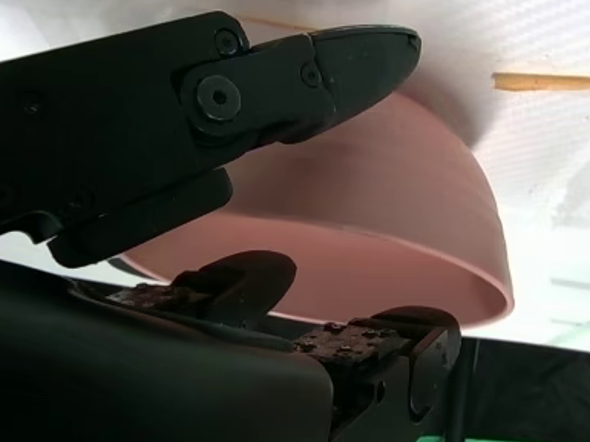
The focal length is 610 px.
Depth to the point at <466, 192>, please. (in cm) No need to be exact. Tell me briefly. The distance from the camera to the point at <466, 192> is 15 cm.
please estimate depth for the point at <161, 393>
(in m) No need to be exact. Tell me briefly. The point at <161, 393> sits 0.07 m from the camera.
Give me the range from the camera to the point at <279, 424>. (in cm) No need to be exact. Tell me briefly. From where the picture was taken, the point at <279, 424> is about 8 cm away.
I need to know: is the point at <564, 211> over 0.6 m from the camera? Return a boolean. false
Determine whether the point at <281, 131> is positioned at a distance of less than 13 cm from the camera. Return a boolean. true
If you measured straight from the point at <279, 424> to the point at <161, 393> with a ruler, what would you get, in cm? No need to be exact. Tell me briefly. The Euclidean distance from the point at <279, 424> to the point at <161, 393> measures 2 cm.
